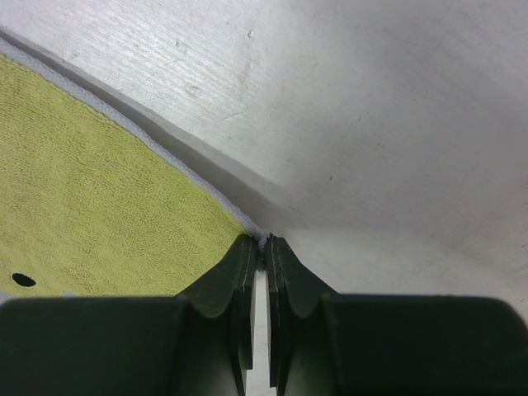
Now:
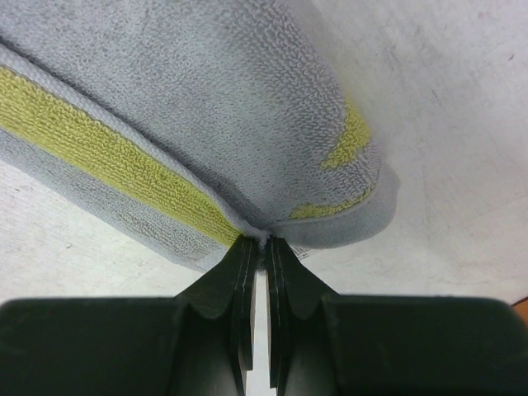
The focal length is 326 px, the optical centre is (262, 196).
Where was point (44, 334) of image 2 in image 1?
on the gripper
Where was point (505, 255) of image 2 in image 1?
hidden
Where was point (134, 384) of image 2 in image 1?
on the gripper
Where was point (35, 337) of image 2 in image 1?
on the gripper
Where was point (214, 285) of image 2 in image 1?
on the gripper
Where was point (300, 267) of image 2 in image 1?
on the gripper
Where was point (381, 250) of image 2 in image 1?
hidden
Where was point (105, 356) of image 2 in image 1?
on the gripper
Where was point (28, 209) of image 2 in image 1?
hidden
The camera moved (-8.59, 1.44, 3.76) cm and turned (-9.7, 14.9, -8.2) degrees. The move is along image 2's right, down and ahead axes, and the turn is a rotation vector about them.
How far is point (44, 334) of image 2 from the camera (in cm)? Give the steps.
Match in image 1: it moves with the camera, so can't triangulate
Depth ≈ 3.1 cm
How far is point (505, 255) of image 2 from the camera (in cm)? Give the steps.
Match in image 1: hidden, so can't triangulate
Depth ≈ 17.9 cm
